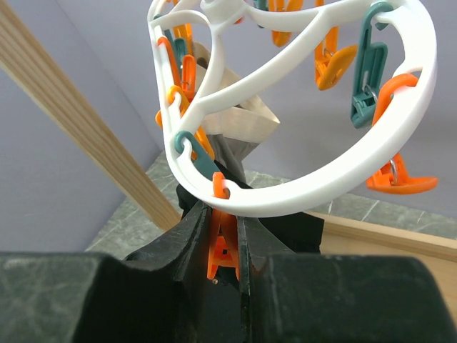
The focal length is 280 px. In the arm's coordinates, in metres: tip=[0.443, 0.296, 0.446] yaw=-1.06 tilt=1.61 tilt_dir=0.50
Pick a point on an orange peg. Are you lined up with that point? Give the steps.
Orange peg: at (225, 243)
Going straight down, the gripper lands at: (224, 204)
Gap right in the picture ≈ 0.000 m
Gap up in the picture ≈ -0.022 m
Picture right, in the arm's axes = (cos(yaw), sin(yaw)) = (cos(-1.06), sin(-1.06)) = (0.489, -0.872)
Picture up, in the arm's axes = (-sin(yaw), cos(yaw)) = (0.872, 0.489)
Move = gap right · picture right + gap up · picture up = 0.000 · (0.489, -0.872) + (-0.022) · (0.872, 0.489) = (-0.019, -0.011) m
Goal = tip + move = (0.443, 0.296) + (-0.019, -0.011) = (0.424, 0.285) m
Length of the move = √((-0.019)² + (-0.011)²) = 0.022 m
Lined up (within 0.02 m)? 0.022 ≥ 0.02, so no
